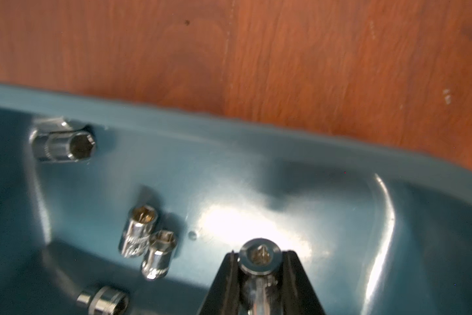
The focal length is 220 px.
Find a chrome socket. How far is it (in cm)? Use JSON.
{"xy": [260, 259], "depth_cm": 8.3}
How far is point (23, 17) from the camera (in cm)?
17.4
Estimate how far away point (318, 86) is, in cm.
13.9
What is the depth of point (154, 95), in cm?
16.1
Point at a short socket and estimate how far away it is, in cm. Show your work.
Pixel: (135, 244)
Opposite edges: (124, 227), (149, 235)
Span in pixels = sqrt((149 - 124)^2 + (235 - 227)^2) = 26 px
Real span ≈ 2.0 cm
Distance from the camera = focal length * real span / span in pixels = 220 * 2.0 / 26 = 16.9 cm
